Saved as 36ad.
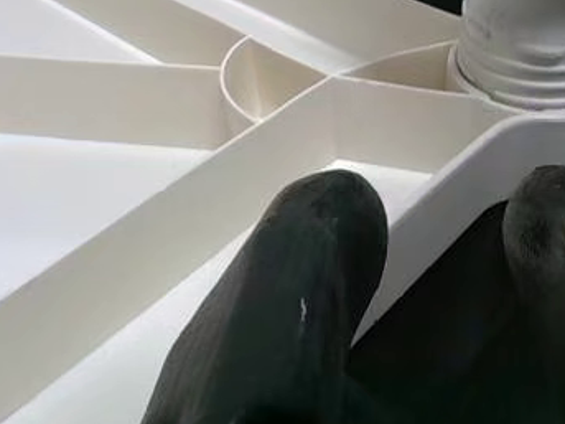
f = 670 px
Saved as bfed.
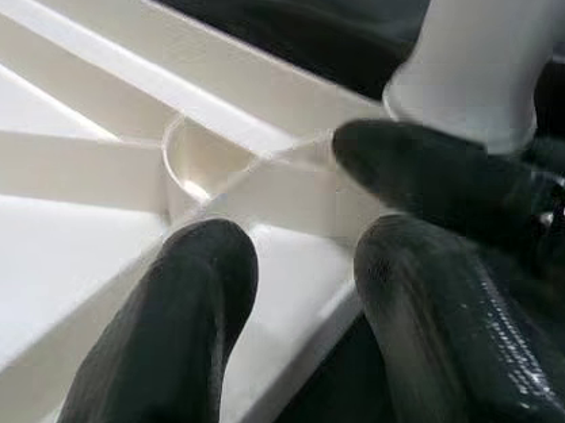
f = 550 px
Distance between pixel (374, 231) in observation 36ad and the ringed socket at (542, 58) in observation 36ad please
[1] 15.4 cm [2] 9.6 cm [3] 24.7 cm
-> 2
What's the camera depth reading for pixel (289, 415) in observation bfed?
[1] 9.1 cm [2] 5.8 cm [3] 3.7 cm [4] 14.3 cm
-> 4
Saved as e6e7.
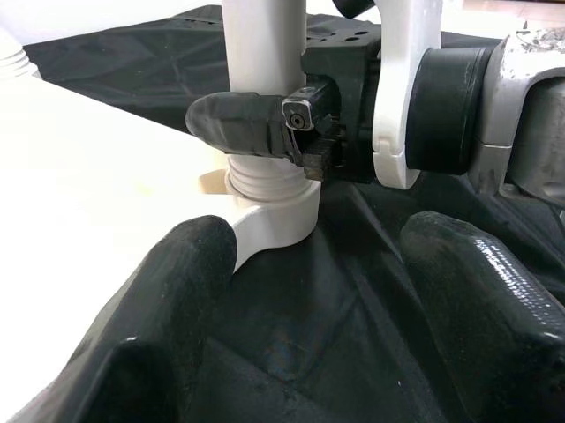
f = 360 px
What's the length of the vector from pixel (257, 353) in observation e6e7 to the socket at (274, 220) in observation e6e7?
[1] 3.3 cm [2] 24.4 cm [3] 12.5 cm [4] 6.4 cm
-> 4
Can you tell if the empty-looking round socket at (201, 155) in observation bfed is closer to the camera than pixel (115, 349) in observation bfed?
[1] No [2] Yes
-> 1
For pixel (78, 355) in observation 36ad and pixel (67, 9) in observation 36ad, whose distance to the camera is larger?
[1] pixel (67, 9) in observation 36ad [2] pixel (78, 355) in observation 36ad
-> 1
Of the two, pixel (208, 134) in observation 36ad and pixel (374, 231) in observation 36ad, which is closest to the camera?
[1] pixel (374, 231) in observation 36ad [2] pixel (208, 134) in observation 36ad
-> 1
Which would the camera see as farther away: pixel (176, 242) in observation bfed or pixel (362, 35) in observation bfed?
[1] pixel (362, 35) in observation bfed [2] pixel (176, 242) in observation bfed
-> 1
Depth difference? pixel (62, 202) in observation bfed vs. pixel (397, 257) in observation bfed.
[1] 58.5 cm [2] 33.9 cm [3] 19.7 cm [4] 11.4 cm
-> 4
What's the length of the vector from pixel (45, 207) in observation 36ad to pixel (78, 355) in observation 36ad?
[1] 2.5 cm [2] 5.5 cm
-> 2
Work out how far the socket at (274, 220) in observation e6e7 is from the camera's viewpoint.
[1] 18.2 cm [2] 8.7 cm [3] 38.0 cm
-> 1
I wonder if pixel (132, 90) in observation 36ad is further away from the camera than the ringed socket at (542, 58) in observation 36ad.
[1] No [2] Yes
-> 2
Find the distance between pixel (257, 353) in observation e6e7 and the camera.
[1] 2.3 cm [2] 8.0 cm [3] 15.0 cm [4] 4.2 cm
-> 3
